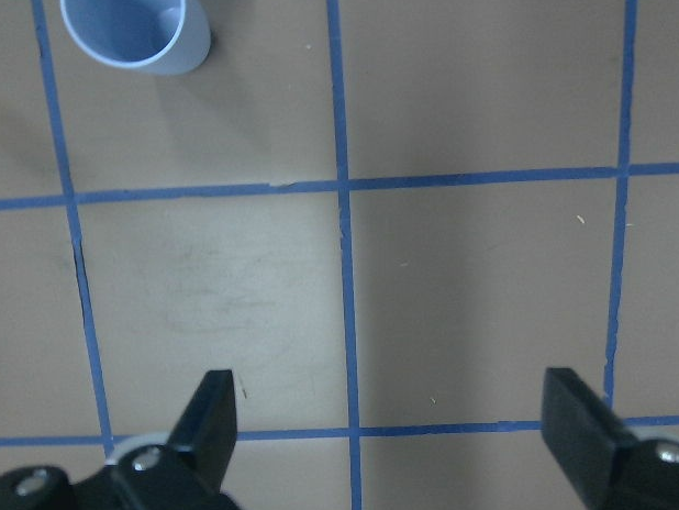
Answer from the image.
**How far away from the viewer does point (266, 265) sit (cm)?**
Roughly 46.0 cm.

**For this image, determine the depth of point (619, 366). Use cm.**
Depth: 46.8 cm.

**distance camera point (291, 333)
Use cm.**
47.2 cm, roughly.

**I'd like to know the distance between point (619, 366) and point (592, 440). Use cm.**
About 41.4 cm apart.

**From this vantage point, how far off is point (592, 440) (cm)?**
11.2 cm or so.

